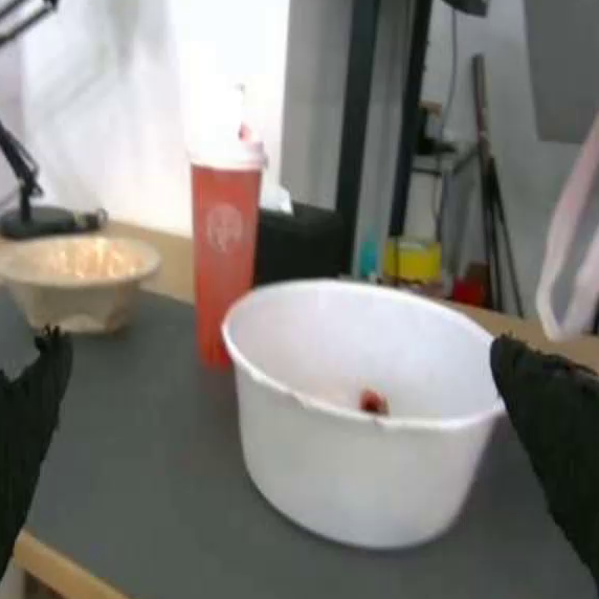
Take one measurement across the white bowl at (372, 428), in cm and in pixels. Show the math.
True span ~ 22.5 cm
Endpoints: (348, 282), (393, 547)
Span in pixels = sqrt((393 - 348)**2 + (547 - 282)**2) = 269 px
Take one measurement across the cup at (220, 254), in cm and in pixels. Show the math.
True span ~ 6.7 cm
Endpoints: (194, 254), (254, 254)
Span in pixels = 254 - 194 = 60 px
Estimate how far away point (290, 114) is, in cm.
93.9
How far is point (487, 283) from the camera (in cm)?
269.6
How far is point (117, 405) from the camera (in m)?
0.506
